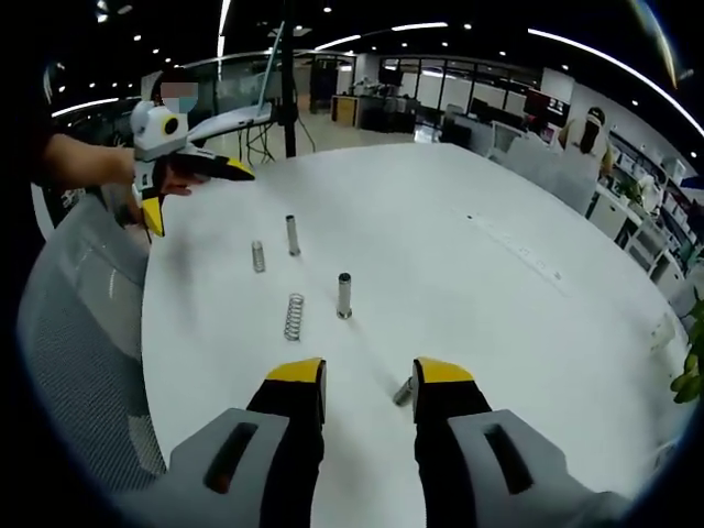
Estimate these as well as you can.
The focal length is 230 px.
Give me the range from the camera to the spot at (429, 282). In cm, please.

Maybe 29.2 centimeters.

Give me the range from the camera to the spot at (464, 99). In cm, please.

Approximately 446.2 centimeters.

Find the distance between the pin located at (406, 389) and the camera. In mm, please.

About 174 millimeters.

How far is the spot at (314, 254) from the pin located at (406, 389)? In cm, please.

Around 21.3 centimeters.

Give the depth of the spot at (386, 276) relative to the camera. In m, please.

It's about 0.294 meters away.

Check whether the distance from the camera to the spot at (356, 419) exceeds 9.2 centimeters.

yes

